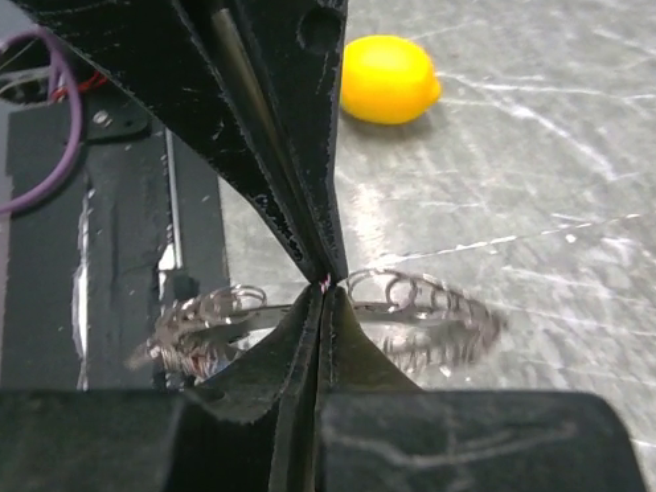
Pick the nearer of the spot at (296,106) and the spot at (254,233). Reply in plain English.
Answer: I'd say the spot at (296,106).
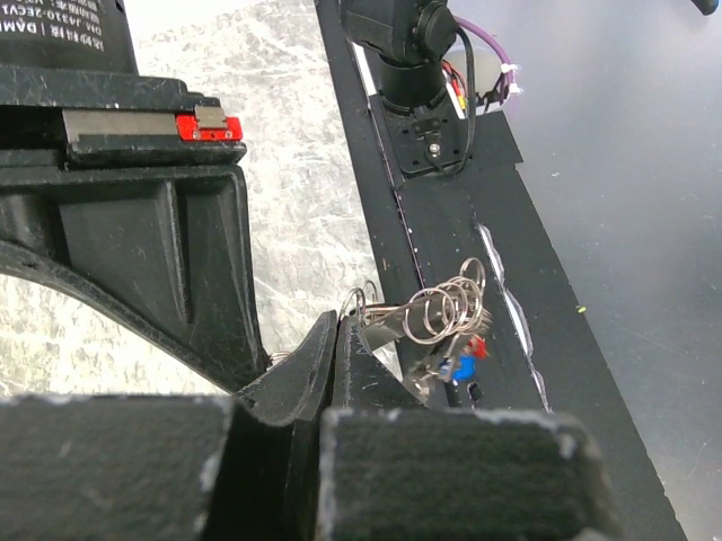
Pick the nearer of the spot at (649,415) and the spot at (348,269). Reply in plain English.
Answer: I'd say the spot at (649,415).
